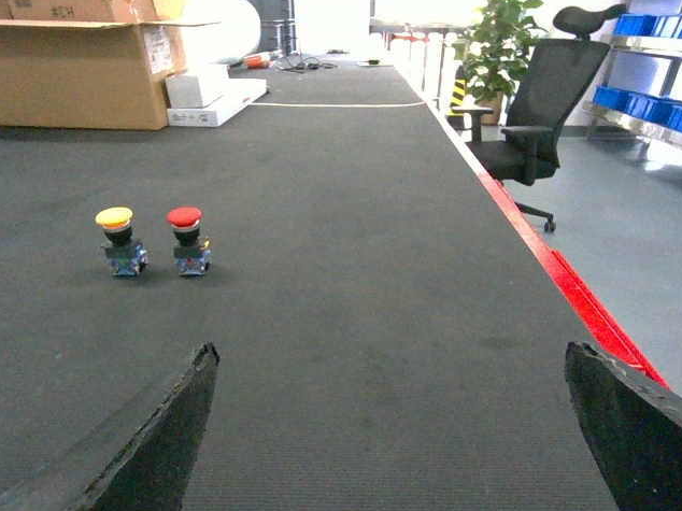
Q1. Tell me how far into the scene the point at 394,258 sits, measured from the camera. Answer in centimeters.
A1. 57.4

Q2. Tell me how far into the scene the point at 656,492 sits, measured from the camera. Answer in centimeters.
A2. 7.4

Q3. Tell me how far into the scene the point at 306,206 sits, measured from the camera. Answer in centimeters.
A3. 72.6

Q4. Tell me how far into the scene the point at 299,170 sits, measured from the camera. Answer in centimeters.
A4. 88.1

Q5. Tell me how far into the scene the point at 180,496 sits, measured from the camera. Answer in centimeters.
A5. 8.4

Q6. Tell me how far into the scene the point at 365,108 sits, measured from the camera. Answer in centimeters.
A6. 138.9

